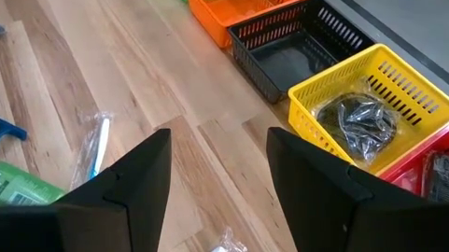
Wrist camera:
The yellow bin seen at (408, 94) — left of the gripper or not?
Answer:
no
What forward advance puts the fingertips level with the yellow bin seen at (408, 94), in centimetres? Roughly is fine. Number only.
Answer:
23
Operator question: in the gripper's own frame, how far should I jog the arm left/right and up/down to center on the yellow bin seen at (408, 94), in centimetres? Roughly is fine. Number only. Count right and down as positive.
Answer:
24, 8
